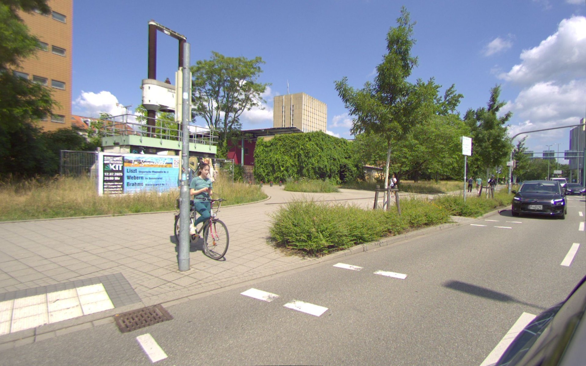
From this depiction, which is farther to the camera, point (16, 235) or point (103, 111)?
point (103, 111)

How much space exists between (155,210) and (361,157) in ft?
71.0

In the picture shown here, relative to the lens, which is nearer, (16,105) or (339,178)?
(16,105)

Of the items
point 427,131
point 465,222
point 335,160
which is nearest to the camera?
point 465,222

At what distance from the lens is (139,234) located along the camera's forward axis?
6976 mm

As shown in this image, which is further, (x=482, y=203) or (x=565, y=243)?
(x=482, y=203)

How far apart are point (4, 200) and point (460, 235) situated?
1279cm

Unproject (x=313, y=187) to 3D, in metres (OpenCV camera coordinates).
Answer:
(1.86, 0.58, 23.16)

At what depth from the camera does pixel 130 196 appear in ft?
34.0

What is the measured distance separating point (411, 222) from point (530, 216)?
801 centimetres

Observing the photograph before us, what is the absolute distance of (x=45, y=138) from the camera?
19.0 m

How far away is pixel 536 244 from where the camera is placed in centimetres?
718

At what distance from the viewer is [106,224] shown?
7811 mm

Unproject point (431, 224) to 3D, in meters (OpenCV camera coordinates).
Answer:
(4.32, 1.33, 9.22)

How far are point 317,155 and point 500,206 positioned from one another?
61.3ft

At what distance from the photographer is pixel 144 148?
43.9 feet

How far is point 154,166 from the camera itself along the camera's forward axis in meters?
12.8

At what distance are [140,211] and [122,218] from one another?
1.06 metres

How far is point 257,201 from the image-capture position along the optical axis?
46.1ft

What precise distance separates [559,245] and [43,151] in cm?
2382

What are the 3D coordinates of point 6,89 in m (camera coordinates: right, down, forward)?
(-9.71, -2.99, 10.42)

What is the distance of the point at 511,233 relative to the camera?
28.3 ft

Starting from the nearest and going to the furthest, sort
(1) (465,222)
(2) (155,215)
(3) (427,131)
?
(2) (155,215)
(1) (465,222)
(3) (427,131)
